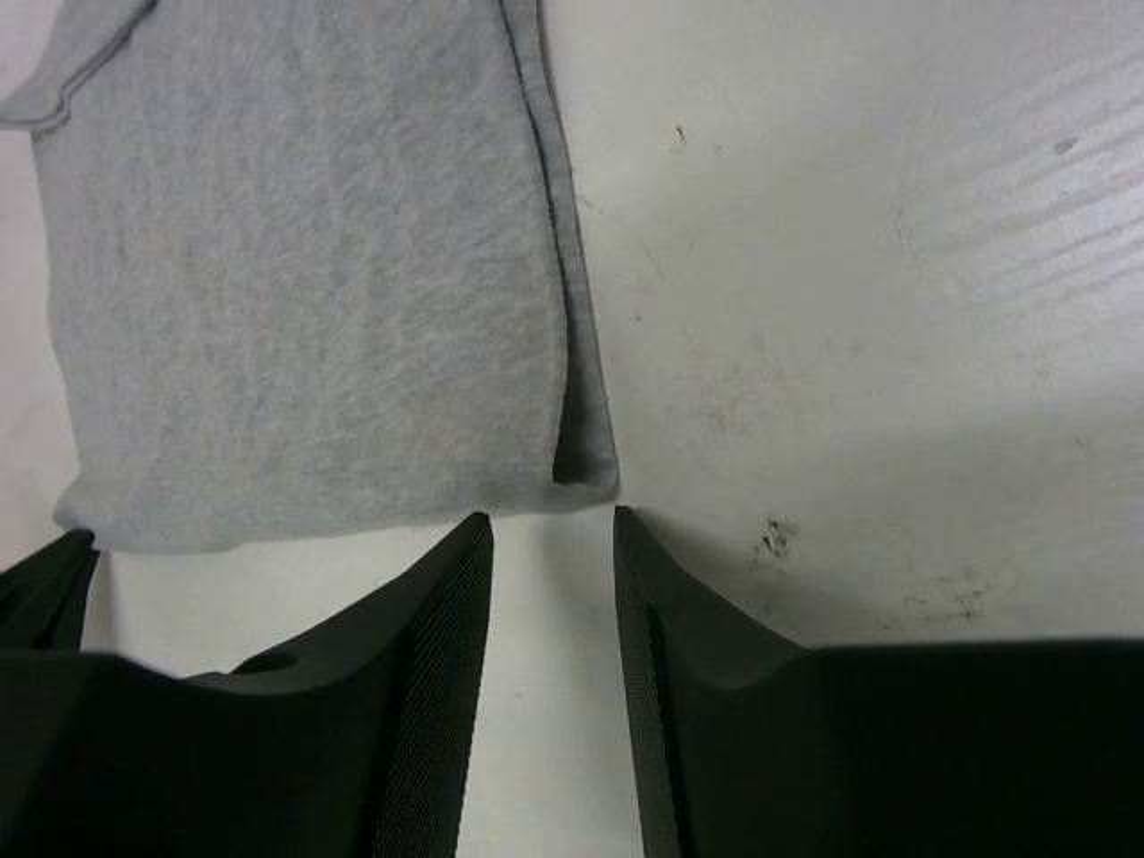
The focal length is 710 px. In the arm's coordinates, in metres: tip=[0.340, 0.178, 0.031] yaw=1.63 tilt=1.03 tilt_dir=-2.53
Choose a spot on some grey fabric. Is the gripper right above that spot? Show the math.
Grey fabric: pixel (324, 331)
Spot straight below the gripper: (589, 518)
Offset right in the picture ~ -0.104 m
Offset up in the picture ~ 0.049 m
Picture right, in the arm's axes = (cos(yaw), sin(yaw)) = (cos(1.63), sin(1.63)) = (-0.059, 0.998)
Picture up, in the arm's axes = (-sin(yaw), cos(yaw)) = (-0.998, -0.059)
Move = offset right * picture right + offset up * picture up = -0.104 * (-0.059, 0.998) + 0.049 * (-0.998, -0.059) = (-0.043, -0.107) m
Goal = tip + move = (0.340, 0.178) + (-0.043, -0.107) = (0.297, 0.071) m
Length of the move = sqrt((-0.043)**2 + (-0.107)**2) = 0.115 m
Lined up (within 0.02 m)? 0.115 >= 0.02, so no
